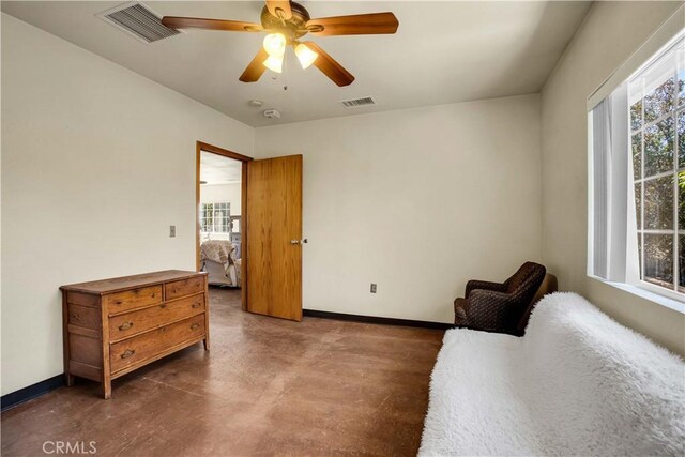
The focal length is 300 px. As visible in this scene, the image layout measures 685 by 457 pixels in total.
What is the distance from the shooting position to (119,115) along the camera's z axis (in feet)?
8.43

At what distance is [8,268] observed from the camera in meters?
1.94

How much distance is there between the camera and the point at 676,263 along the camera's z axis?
125 centimetres

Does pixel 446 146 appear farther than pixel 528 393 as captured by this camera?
Yes

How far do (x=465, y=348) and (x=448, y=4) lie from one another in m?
2.13

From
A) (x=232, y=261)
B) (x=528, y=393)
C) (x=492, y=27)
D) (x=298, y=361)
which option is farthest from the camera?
(x=232, y=261)

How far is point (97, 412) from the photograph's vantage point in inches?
74.6

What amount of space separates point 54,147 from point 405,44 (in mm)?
2687

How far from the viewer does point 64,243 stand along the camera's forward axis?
221 cm

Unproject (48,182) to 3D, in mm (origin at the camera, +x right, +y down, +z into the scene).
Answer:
(-2102, -329, 2131)

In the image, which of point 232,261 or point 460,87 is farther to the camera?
point 232,261

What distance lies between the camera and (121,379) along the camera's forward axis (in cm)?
230

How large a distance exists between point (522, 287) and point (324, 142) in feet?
9.08

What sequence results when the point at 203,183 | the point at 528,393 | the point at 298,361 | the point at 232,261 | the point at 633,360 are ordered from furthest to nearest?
1. the point at 203,183
2. the point at 232,261
3. the point at 298,361
4. the point at 528,393
5. the point at 633,360

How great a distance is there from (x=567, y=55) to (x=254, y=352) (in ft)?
11.8

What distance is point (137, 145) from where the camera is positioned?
8.89 feet

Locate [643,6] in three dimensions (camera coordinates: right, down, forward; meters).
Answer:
(1.35, -0.99, 1.33)

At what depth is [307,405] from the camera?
77.5 inches

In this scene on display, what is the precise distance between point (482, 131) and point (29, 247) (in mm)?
4051

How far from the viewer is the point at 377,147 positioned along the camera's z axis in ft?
12.0

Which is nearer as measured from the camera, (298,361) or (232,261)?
(298,361)

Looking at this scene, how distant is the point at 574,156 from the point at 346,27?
1.84 meters

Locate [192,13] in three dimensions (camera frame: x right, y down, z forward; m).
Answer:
(-0.98, -1.40, 1.94)
